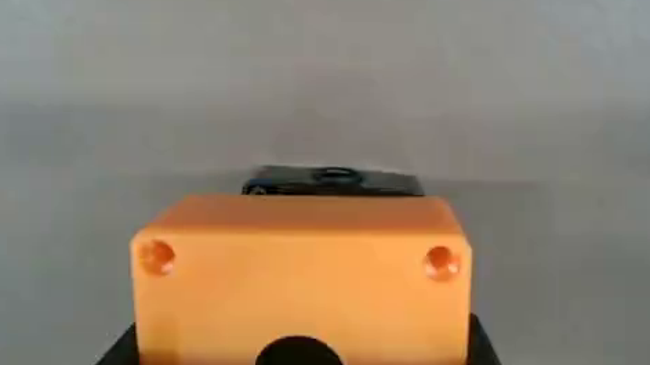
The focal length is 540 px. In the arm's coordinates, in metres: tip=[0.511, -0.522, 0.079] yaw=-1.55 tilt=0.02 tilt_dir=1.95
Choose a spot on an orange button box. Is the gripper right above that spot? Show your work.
Orange button box: pixel (300, 333)
Where the gripper would land: (312, 326)
Gap right in the picture ≈ 0.000 m
Gap up in the picture ≈ 0.015 m
Picture right, in the arm's axes = (cos(yaw), sin(yaw)) = (cos(-1.55), sin(-1.55)) = (0.021, -1.000)
Picture up, in the arm's axes = (-sin(yaw), cos(yaw)) = (1.000, 0.021)
Move = gap right · picture right + gap up · picture up = 0.000 · (0.021, -1.000) + 0.015 · (1.000, 0.021) = (0.015, 0.000) m
New position = tip + move = (0.511, -0.522) + (0.015, 0.000) = (0.526, -0.522) m
Distance to move = √(0.015² + 0.000²) = 0.015 m
Lined up (within 0.02 m)? 0.015 < 0.02, so yes
